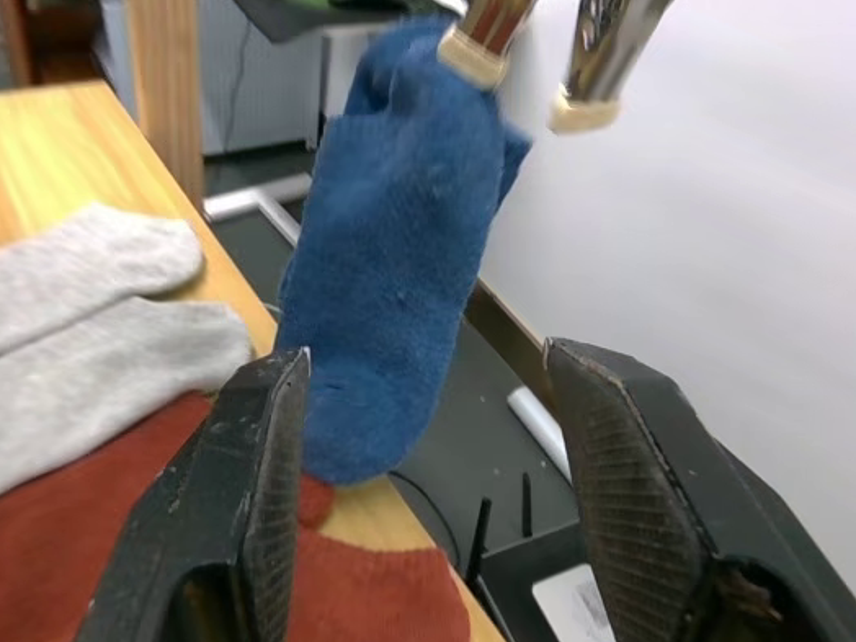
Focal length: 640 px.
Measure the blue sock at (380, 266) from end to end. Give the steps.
True size ~ 15.9 cm
Edge pixels: (308, 470), (451, 71)
Size in the image = sqrt((451 - 308)**2 + (470 - 71)**2) = 424 px
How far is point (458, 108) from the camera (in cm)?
20.5
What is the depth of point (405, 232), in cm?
22.2
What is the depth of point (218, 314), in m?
0.321
